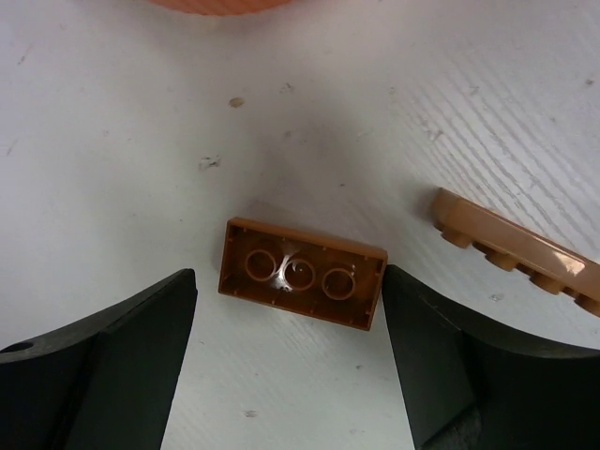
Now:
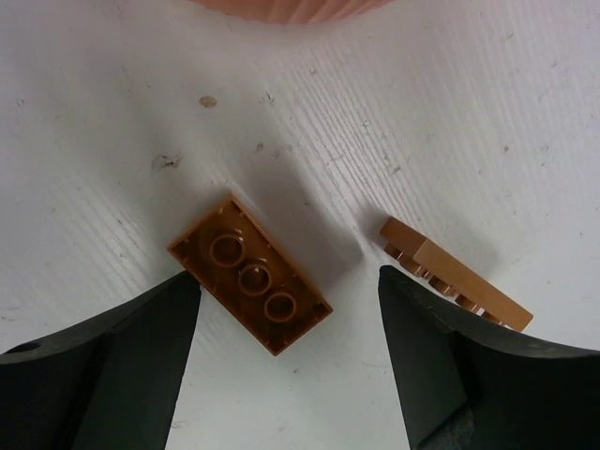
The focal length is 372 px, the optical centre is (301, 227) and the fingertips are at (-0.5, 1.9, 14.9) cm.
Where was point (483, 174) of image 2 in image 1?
[559, 121]
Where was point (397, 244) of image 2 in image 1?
[443, 219]
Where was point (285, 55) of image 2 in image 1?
[299, 43]
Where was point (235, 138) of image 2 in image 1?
[264, 130]
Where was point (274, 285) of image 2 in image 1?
[318, 268]
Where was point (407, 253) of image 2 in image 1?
[455, 227]
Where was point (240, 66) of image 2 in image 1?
[259, 63]
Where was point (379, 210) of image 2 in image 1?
[424, 182]
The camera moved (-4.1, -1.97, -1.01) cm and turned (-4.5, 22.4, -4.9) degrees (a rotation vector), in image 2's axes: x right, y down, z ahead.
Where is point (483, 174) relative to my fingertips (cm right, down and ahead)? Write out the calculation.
Same point in image 1: (559, 121)
Lens distortion: small
Corrected for the turn = (559, 121) rotated by (4.5, -22.4, 4.9) degrees = (393, 123)
Disparity in x = 393 − 483 = -90 px
Pixels from centre = 393 − 301 = 92 px
Depth = (focal length × move right − pixels from centre × move ahead) / disparity = (372 × (-4.1) − 92 × (-1.01)) / (-90) = (-1525.2 − (-92.92)) / (-90) = -1432.28 / (-90) = 15.9 cm
Right of the camera = (x − centre x) × depth / focal length = (483 − 301) × 15.9 / 372 = 7.8 cm
Down from the camera = (y − centre y) × depth / focal length = (174 − 227) × 15.9 / 372 = -2.3 cm
From the fingertips = (right, down, depth) − fingertips = (7.8, -2.3, 15.9) − (-0.5, 1.9, 14.9) = (8.3, -4.2, 1.0) cm
Is that point where the fingertips would close? no
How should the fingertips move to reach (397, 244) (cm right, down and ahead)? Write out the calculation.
Same point in image 1: (443, 219)
Lens distortion: small
Corrected for the turn = (443, 219) rotated by (4.5, -22.4, 4.9) degrees = (293, 196)
Disparity in x = 293 − 397 = -104 px
Pixels from centre = 293 − 301 = -8 px
Depth = (focal length × move right − pixels from centre × move ahead) / disparity = (372 × (-4.1) − (-8) × (-1.01)) / (-104) = (-1525.2 − 8.08) / (-104) = -1533.28 / (-104) = 14.7 cm
Right of the camera = (x − centre x) × depth / focal length = (397 − 301) × 14.7 / 372 = 3.8 cm
Down from the camera = (y − centre y) × depth / focal length = (244 − 227) × 14.7 / 372 = 0.7 cm
From the fingertips = (right, down, depth) − fingertips = (3.8, 0.7, 14.7) − (-0.5, 1.9, 14.9) = (4.3, -1.2, -0.2) cm
Is that point where the fingertips would close? maybe
